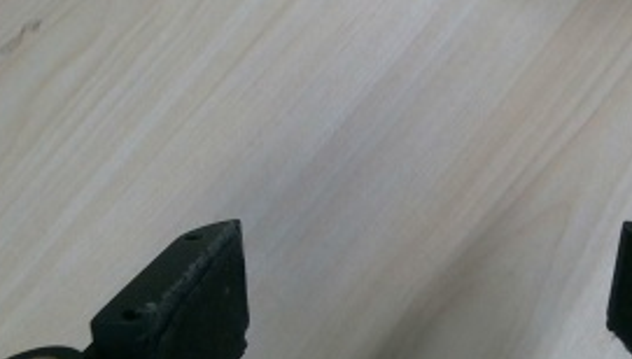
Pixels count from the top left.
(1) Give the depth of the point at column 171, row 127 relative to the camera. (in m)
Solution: It's 0.190 m away.
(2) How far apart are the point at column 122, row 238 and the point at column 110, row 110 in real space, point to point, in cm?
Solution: Roughly 4.8 cm in a straight line.
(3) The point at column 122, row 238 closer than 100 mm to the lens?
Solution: No.
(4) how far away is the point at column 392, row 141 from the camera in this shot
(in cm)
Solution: Somewhere near 17.3 cm.
